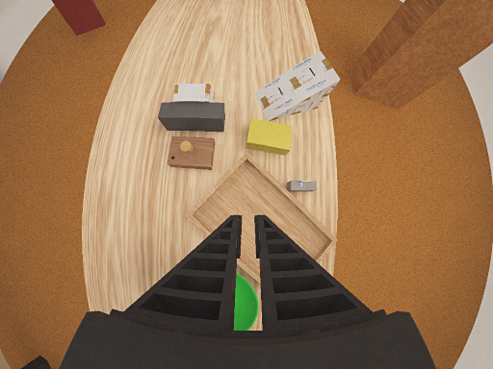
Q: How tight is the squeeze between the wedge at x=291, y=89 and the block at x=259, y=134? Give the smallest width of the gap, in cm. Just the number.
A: 1.7
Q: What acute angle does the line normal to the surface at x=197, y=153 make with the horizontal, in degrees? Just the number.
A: 89
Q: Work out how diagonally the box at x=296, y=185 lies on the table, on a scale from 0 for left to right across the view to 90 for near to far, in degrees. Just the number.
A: 0
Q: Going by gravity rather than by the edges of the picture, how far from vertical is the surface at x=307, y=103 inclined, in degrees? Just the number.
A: 0
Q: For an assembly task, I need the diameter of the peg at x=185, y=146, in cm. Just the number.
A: 2.0
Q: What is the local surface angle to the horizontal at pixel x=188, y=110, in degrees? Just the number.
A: 0
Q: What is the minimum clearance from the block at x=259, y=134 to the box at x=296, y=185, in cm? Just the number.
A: 5.5
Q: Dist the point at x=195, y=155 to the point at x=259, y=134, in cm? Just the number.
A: 12.2
